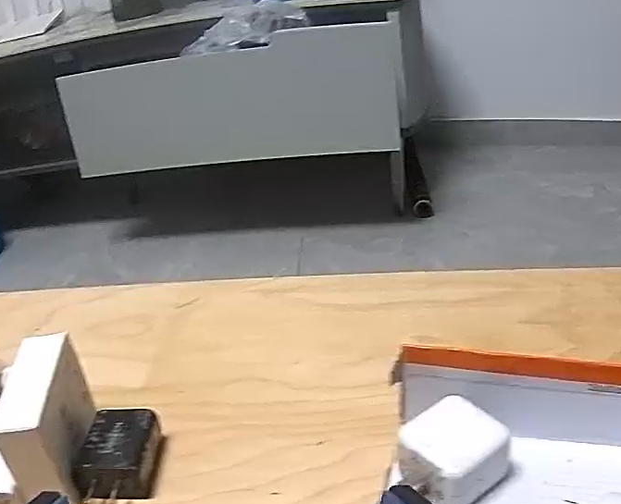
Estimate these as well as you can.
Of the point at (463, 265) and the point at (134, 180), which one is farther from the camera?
It's the point at (134, 180).
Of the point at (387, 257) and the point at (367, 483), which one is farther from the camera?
It's the point at (387, 257).
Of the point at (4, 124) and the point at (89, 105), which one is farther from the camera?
It's the point at (4, 124).
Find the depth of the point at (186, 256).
About 1.38 meters from the camera.
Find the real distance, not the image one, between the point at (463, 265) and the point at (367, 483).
0.98 meters
